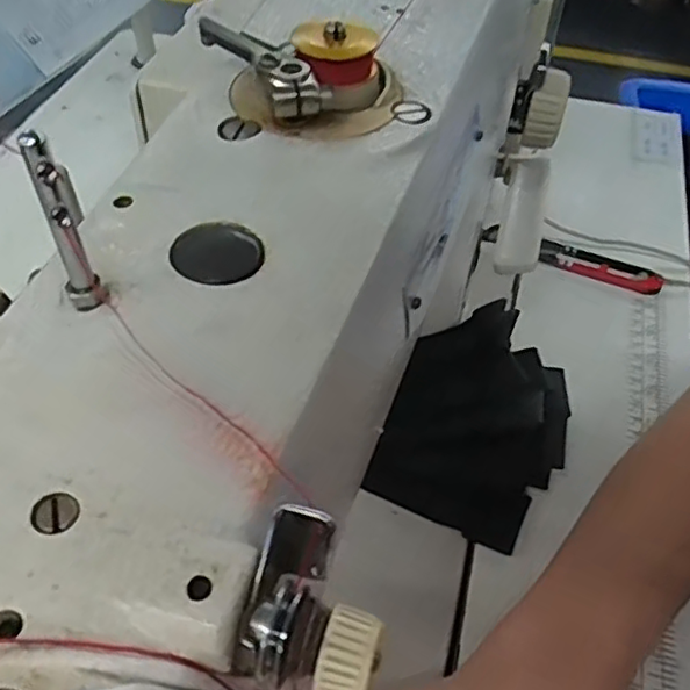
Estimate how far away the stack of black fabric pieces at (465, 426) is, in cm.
38.6
